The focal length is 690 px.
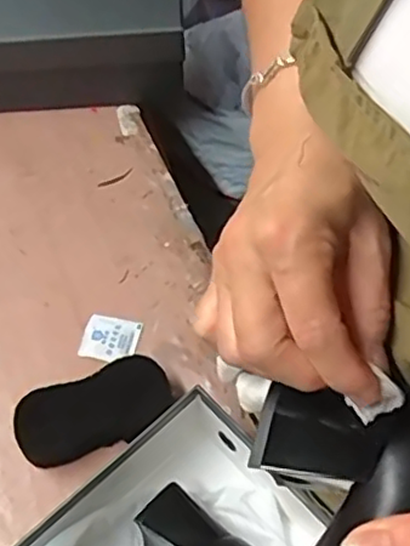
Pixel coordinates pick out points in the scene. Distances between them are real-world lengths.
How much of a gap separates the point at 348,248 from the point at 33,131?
1.803ft

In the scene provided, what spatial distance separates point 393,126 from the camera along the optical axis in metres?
0.240

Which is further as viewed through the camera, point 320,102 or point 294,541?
point 294,541

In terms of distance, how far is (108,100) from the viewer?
77.2 cm

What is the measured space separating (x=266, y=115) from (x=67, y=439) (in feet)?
1.125

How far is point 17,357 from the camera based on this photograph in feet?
2.039

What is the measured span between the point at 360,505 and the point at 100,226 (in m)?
0.468

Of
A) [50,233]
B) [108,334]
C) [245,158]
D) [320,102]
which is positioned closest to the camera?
[320,102]

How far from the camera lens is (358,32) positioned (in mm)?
248

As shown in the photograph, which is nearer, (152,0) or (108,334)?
(108,334)

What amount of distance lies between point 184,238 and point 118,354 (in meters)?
0.136

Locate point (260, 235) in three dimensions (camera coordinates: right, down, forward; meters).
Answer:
(0.021, -0.014, 0.272)

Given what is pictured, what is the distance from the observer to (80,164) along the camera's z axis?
2.407 ft

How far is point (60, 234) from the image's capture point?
2.280ft

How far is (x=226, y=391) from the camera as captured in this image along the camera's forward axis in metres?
0.595

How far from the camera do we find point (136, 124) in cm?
75.8

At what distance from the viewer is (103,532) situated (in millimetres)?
502

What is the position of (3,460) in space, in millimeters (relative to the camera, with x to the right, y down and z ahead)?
(-168, 156, 571)

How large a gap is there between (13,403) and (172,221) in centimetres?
23.3

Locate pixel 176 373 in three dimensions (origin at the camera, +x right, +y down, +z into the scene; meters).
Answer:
(-0.025, 0.086, 0.601)

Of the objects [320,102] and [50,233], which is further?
[50,233]

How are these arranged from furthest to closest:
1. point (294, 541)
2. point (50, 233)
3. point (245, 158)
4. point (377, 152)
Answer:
point (245, 158) > point (50, 233) > point (294, 541) > point (377, 152)

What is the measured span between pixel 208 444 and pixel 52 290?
0.224 metres
